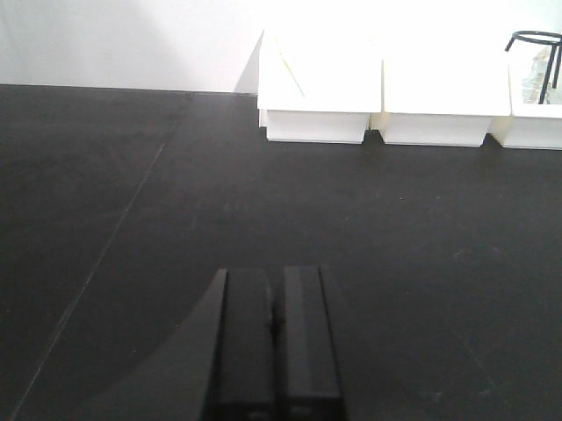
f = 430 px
From the viewpoint of this photo, point 290,210 is 43.3 cm away.
The distance between the camera and point 358,13 comes out to 69.3 cm.
Out of point 349,346 and point 537,154, closest to the camera is point 349,346.
